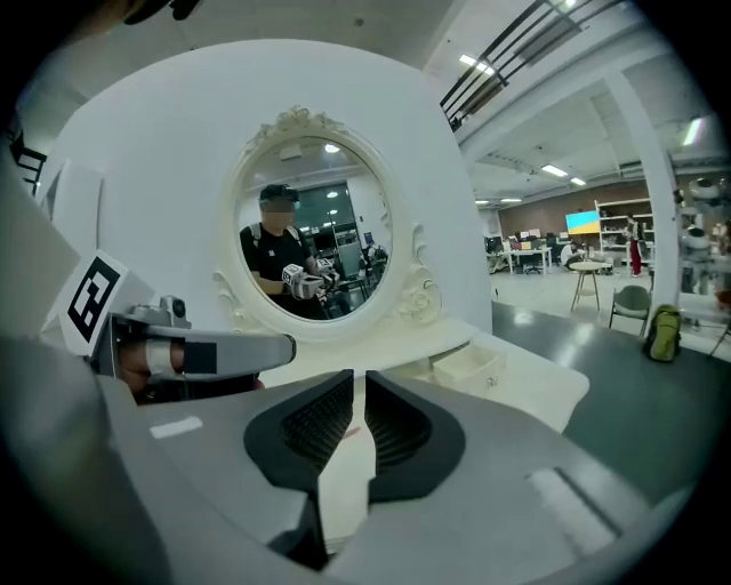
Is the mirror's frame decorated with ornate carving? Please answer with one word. Yes
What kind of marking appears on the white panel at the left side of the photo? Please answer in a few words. A black-and-white square fiducial marker
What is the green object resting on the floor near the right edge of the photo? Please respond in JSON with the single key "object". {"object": "backpack"}
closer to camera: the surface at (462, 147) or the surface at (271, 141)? The surface at (271, 141).
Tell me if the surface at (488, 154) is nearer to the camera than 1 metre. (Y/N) N.
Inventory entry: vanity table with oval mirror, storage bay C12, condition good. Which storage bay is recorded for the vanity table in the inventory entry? The vanity table is recorded in storage bay C12.
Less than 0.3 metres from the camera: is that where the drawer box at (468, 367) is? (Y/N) N.
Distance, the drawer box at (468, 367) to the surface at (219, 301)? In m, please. Approx. 0.71 metres.
